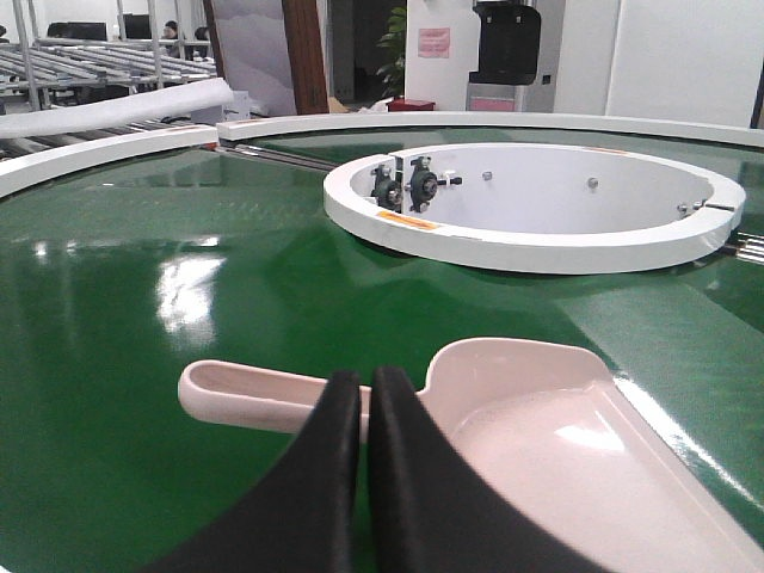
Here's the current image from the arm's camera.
In this image, is the pale beige-pink plastic dustpan at 561,454 less than 0.4 metres from the tips of the fingers? Write 1 for yes and 0 for no. 1
